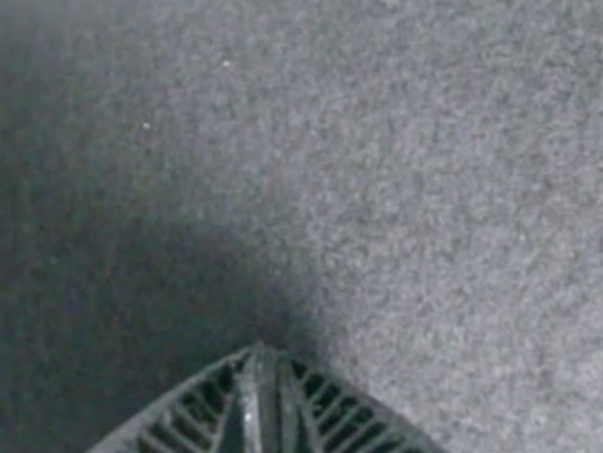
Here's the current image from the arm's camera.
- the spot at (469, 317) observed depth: 13 cm
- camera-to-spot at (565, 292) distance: 13 cm
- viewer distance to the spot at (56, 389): 13 cm
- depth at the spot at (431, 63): 13 cm
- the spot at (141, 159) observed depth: 13 cm
